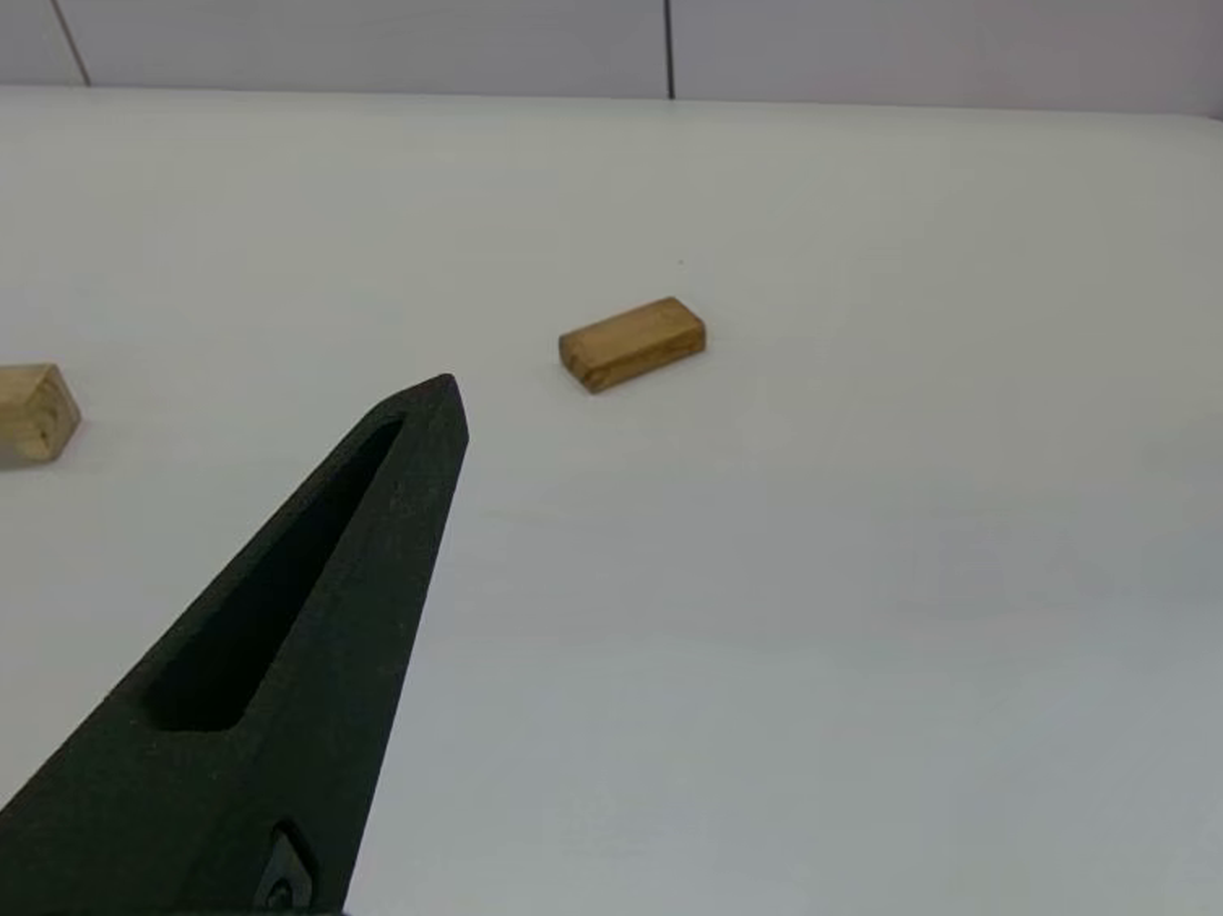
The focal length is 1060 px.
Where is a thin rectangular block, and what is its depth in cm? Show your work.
Position in the image: (626, 346)
Opposite edges: (567, 368), (699, 319)
Apparent size = √((699 − 567)² + (368 − 319)²) = 141 px
True size ≈ 6.7 cm
Depth = focal length × true size ÷ apparent size = 1060 × 6.7 ÷ 141 = 50.4 cm
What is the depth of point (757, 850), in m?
0.331
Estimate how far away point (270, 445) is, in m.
0.461
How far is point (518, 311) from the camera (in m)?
0.532
